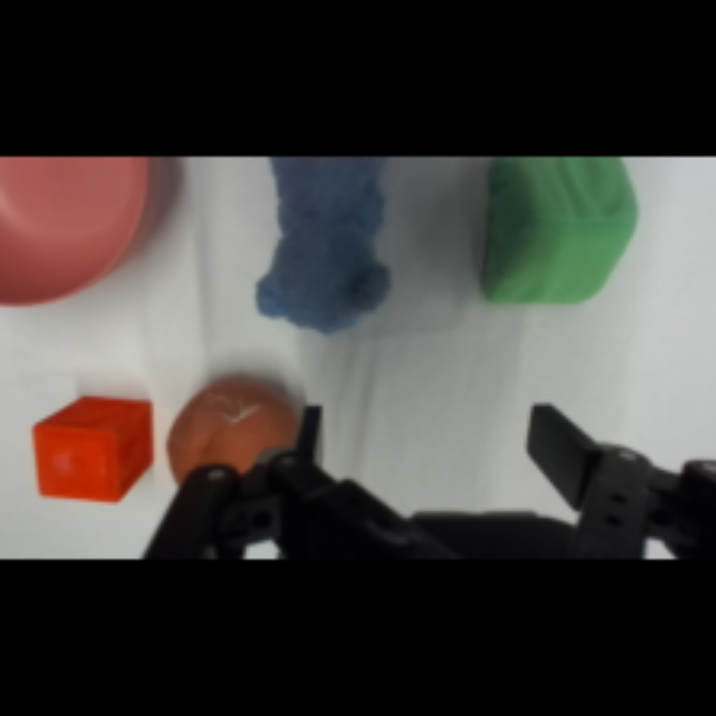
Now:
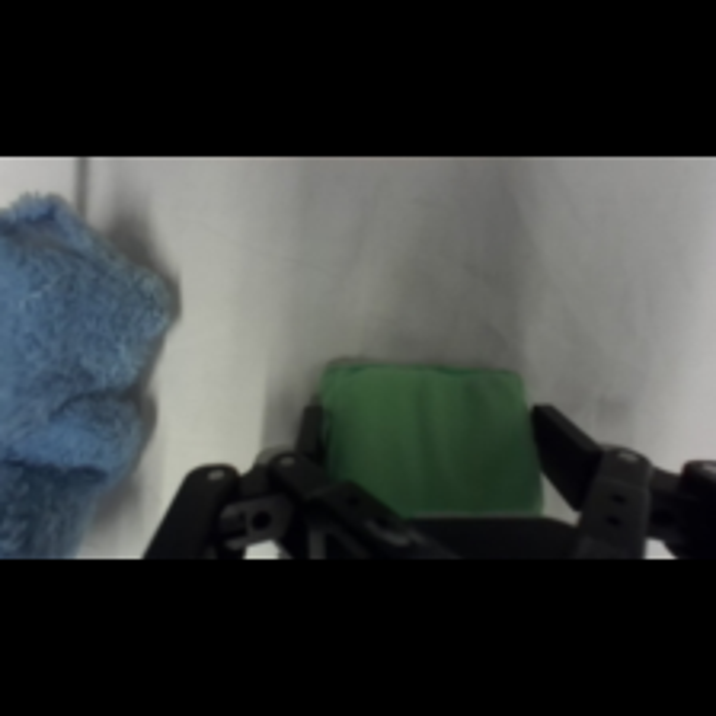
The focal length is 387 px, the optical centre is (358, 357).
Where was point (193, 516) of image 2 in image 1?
on the gripper
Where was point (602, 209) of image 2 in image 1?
out of view
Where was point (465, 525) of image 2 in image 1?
on the gripper
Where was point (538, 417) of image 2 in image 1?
on the gripper
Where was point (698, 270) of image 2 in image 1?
out of view
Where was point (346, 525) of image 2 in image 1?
on the gripper
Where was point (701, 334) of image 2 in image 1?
out of view
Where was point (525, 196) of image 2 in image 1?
out of view
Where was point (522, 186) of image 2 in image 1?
out of view
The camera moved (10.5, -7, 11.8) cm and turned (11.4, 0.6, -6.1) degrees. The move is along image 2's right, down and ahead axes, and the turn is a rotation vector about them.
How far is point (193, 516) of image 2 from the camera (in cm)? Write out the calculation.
In image 1: it moves with the camera, so can't triangulate
Depth ≈ 8.8 cm
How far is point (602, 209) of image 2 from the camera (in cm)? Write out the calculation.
In image 1: out of view, so can't triangulate
Depth ≈ 15.1 cm
